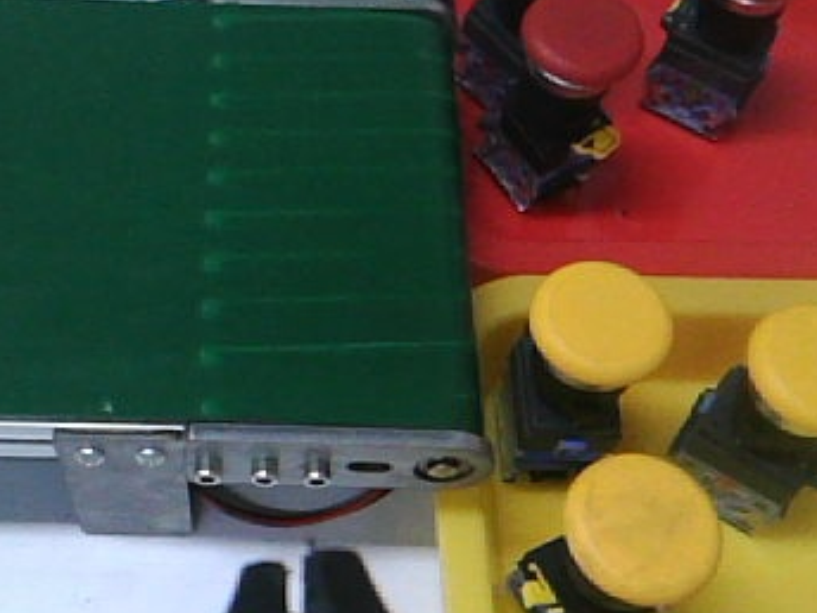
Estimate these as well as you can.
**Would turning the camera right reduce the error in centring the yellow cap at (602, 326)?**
yes

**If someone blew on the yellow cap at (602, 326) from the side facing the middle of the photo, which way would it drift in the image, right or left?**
right

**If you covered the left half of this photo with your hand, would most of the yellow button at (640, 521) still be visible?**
yes

